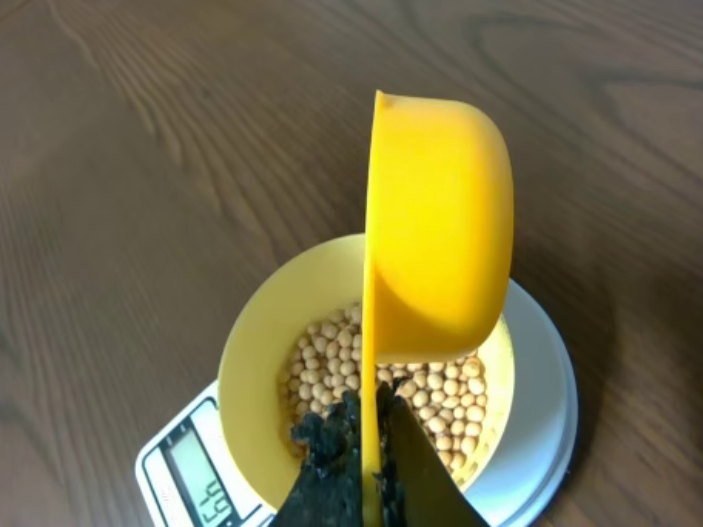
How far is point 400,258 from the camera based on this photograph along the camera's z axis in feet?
0.323

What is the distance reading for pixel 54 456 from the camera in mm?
314

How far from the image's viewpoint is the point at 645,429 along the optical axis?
22.7 cm

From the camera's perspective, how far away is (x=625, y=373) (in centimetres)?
24.0

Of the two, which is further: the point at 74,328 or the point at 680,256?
the point at 74,328

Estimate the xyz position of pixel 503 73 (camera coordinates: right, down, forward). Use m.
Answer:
(0.111, -0.139, 0.363)

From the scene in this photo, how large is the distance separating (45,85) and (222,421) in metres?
0.535

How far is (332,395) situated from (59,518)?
0.198 metres

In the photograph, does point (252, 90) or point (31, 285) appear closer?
point (31, 285)

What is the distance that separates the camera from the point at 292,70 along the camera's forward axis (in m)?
0.438

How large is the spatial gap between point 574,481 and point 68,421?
30.2 cm

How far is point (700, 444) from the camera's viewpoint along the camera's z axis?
0.217 metres

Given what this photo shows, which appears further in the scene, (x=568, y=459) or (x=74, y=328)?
(x=74, y=328)

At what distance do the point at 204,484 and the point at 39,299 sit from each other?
231 mm

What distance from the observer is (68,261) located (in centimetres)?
40.1

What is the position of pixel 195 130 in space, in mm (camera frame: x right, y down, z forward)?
(-137, -117, 438)

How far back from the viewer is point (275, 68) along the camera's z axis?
44.7 cm

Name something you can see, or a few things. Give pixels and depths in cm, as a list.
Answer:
- yellow scoop [437, 219]: 10.0 cm
